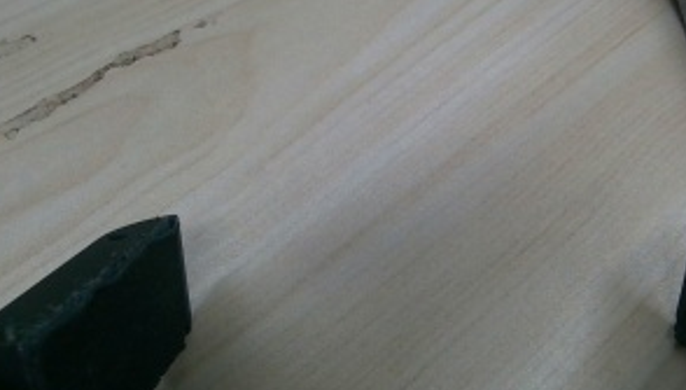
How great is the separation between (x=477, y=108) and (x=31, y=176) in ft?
0.342

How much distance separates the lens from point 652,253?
0.102 meters

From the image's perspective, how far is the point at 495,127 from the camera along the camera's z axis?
11.8cm

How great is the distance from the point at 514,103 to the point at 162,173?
0.277 feet

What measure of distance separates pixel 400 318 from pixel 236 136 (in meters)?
0.057

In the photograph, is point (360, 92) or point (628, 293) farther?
point (360, 92)

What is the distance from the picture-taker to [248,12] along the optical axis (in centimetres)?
13.9

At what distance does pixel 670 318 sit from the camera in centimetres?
9.6

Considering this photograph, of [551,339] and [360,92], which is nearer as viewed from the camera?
[551,339]

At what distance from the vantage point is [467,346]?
97 millimetres

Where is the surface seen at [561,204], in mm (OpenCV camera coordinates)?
(49, 2, 109)

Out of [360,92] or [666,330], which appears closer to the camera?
[666,330]

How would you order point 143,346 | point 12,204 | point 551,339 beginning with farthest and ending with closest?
point 12,204
point 551,339
point 143,346

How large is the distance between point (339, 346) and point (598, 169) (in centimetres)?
7.0

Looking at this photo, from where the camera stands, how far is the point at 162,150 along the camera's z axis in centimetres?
12.1

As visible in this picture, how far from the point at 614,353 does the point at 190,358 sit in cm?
8.3

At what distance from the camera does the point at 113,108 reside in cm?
12.7

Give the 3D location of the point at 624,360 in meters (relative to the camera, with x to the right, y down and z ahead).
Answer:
(0.055, 0.032, 0.094)

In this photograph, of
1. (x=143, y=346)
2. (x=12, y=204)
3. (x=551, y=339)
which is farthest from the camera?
(x=12, y=204)

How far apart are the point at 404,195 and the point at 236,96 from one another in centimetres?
4.8

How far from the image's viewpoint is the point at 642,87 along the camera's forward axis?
121mm

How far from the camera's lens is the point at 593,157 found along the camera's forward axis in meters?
0.113

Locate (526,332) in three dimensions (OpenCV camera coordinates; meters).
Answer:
(0.036, 0.027, 0.097)
